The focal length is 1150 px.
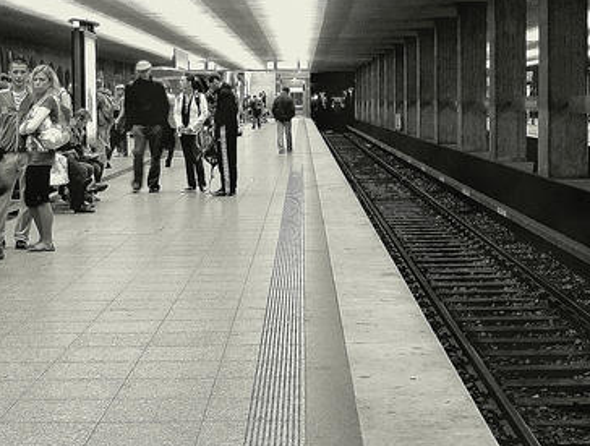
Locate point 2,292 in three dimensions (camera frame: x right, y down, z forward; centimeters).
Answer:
(-211, 50, 839)

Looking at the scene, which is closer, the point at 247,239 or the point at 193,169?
the point at 247,239

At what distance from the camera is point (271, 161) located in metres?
27.5

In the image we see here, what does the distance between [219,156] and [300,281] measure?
7.56 metres

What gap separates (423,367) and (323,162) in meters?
21.4

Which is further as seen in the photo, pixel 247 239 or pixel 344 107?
pixel 344 107

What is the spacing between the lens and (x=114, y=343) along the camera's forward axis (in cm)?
675

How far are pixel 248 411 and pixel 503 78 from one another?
17190 millimetres

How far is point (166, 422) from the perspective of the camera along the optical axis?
508 centimetres

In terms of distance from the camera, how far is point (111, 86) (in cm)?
5126

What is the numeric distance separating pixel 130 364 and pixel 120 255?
4.27 meters

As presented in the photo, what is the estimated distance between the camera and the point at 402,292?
8554mm

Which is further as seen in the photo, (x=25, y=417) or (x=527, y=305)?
(x=527, y=305)

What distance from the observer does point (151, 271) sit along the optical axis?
9438 mm

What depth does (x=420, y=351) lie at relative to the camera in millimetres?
6568

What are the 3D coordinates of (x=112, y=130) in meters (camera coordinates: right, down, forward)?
(-4.08, -2.07, 25.72)

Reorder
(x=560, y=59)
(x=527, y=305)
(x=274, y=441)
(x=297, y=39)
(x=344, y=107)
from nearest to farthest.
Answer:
1. (x=274, y=441)
2. (x=527, y=305)
3. (x=560, y=59)
4. (x=297, y=39)
5. (x=344, y=107)

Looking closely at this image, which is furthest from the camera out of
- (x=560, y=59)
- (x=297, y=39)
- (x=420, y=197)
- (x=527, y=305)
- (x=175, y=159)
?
(x=297, y=39)

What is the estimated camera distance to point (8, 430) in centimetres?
497

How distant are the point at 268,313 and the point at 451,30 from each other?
78.4ft

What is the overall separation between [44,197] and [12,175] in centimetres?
92

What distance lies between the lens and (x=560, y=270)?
41.9 ft

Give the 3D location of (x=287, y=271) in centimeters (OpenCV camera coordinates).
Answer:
(-6, 40, 968)
